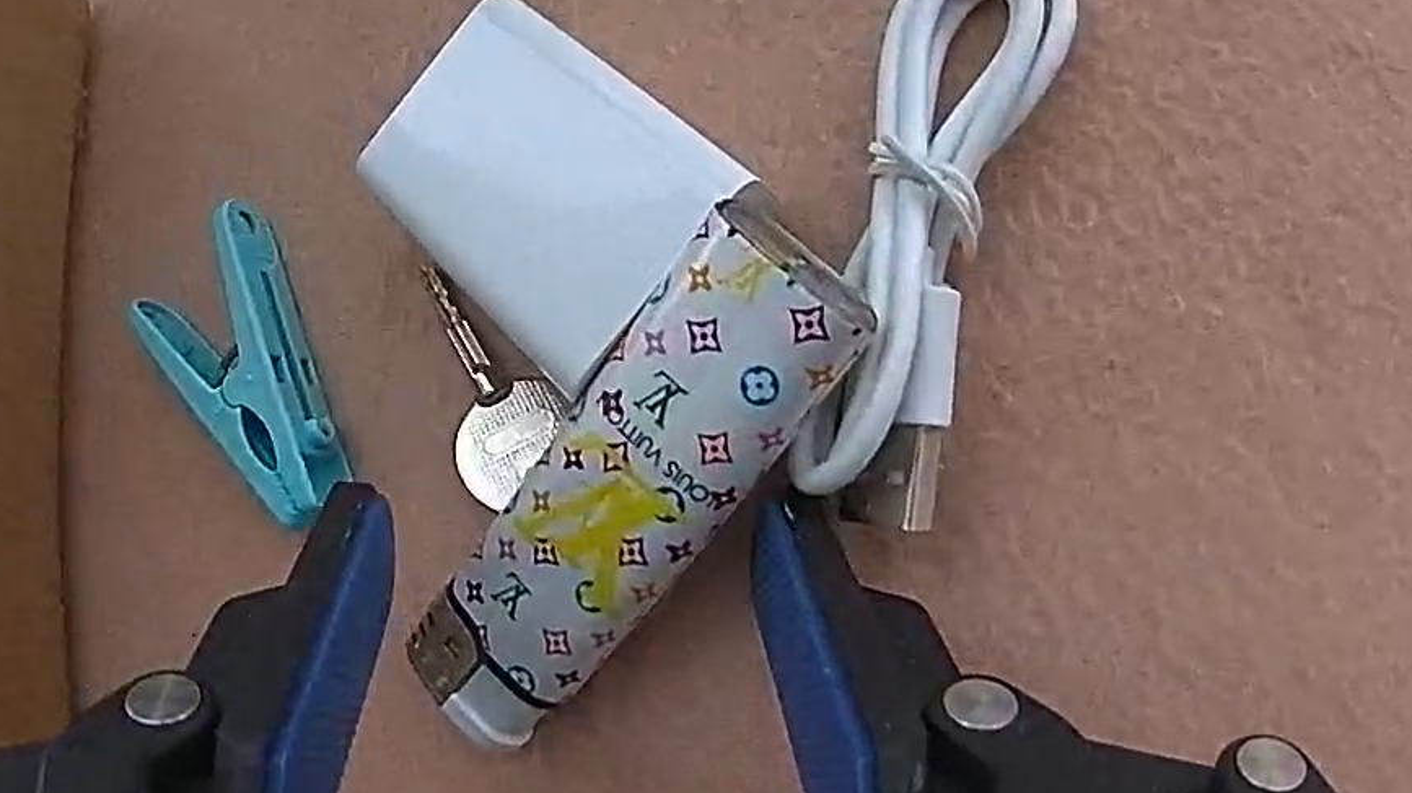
Reading this photo right to left, which comes first, the teal clothespin or the patterned lighter?
Answer: the patterned lighter
Along the image's horizontal, which way should someone push the patterned lighter to move it toward the white charger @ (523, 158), left or right?
Answer: left
The arm must reach the white charger, starting from the teal clothespin; which direction across the image is that, right or left?
Answer: right
